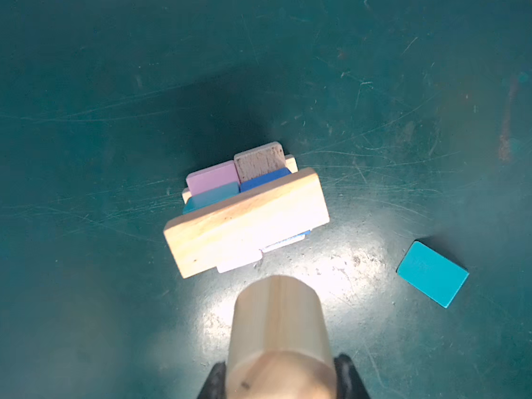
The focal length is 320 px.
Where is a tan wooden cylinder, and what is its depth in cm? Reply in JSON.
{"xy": [280, 373], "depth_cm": 8.4}
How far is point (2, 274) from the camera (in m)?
0.213
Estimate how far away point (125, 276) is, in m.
0.224
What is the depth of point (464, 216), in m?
0.250
